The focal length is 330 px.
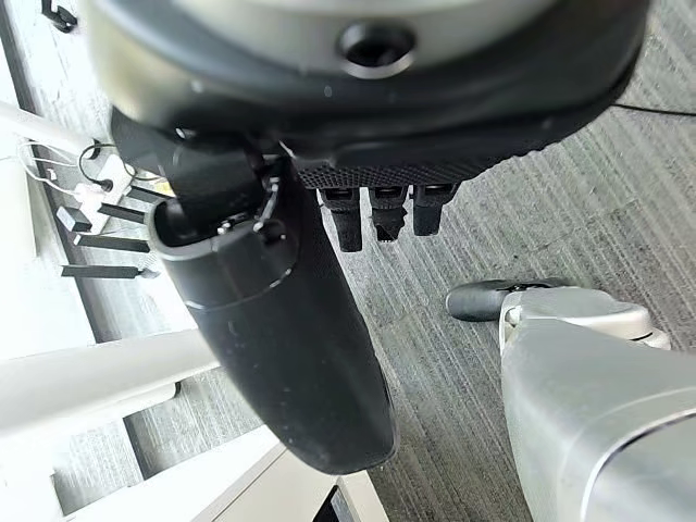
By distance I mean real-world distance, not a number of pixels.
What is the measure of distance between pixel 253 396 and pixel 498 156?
0.07m

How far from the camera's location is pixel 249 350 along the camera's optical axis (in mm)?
70

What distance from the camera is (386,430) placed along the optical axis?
97mm

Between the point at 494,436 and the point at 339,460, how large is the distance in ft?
1.91

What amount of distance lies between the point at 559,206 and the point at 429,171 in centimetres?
58.8

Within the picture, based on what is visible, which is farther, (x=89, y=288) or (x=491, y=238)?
(x=89, y=288)

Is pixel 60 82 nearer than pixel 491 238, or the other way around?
pixel 491 238

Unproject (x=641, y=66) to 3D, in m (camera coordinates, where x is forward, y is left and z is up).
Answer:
(0.524, -0.476, 0.333)

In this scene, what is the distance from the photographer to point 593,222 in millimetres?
529

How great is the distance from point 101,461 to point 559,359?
3.631ft

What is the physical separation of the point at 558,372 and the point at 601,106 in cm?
19.2

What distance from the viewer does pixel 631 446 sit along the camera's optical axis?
0.12m

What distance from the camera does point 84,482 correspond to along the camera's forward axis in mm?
880

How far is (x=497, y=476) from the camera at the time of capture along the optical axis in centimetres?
56.2

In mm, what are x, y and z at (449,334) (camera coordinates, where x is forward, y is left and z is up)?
(593, -185, -113)

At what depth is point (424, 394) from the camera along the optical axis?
60.8cm

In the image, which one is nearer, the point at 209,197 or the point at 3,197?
the point at 209,197

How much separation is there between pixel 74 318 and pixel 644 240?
1311 millimetres

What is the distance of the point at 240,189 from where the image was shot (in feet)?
0.20

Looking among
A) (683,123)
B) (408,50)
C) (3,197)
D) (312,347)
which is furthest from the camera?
(3,197)

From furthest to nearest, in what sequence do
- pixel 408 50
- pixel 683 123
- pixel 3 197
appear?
1. pixel 3 197
2. pixel 683 123
3. pixel 408 50

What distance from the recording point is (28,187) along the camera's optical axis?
38.35 inches

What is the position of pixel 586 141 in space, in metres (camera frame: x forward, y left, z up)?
(0.539, -0.393, 0.214)
